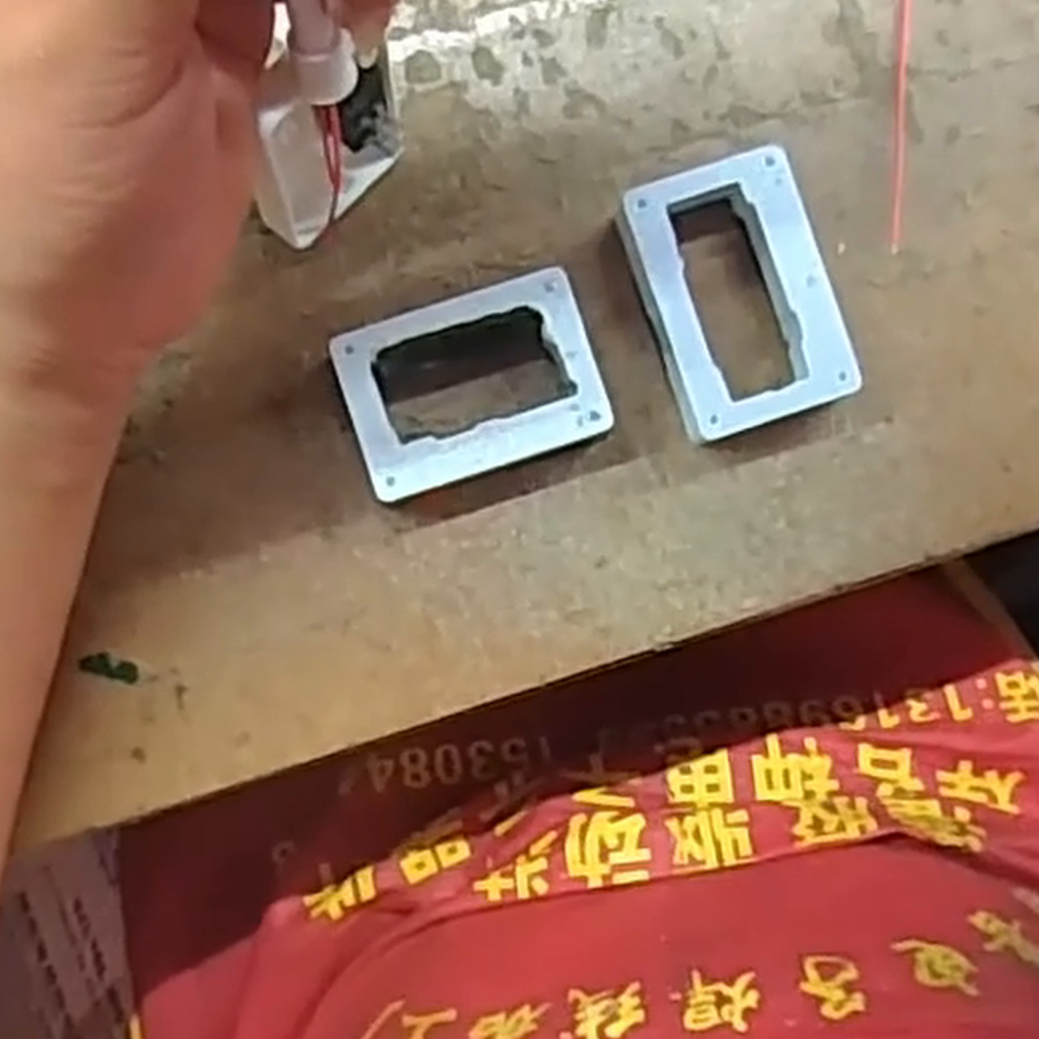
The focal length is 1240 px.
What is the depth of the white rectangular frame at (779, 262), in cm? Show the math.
Edges: (696, 166), (783, 419)
Physical size ≈ 6.3 cm
Size in pixels = √((783 − 696)² + (419 − 166)²) = 268 px
Distance = focal length × physical size ÷ size in pixels = 1240 × 6.3 ÷ 268 = 29.1 cm
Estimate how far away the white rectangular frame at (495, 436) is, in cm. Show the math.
Edges: (351, 427), (593, 349)
Physical size ≈ 5.9 cm
Size in pixels = √((593 − 351)² + (427 − 349)²) = 254 px
Distance = focal length × physical size ÷ size in pixels = 1240 × 5.9 ÷ 254 = 28.8 cm
